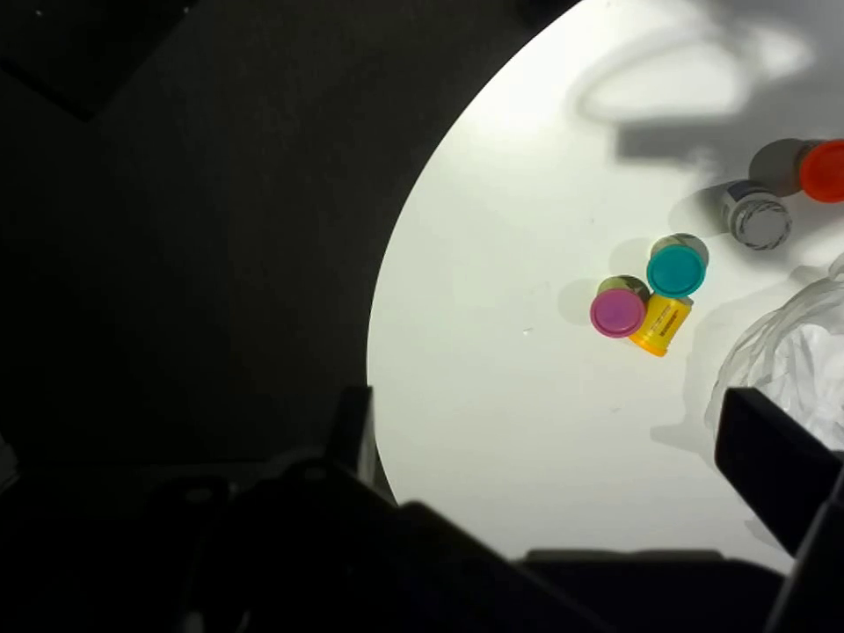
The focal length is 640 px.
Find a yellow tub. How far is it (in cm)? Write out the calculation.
Position in the image: (664, 318)
Endpoints: (645, 351), (673, 298)
Span in the image = √((673 − 645)² + (351 − 298)²) = 60 px
True span ≈ 5.8 cm
Distance from the camera = focal length × true span / span in the image = 640 × 5.8 / 60 = 61.9 cm
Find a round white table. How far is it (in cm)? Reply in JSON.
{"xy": [512, 440], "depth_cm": 77.8}
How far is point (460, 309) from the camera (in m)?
0.725
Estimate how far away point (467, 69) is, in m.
1.378
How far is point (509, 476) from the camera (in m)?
0.802
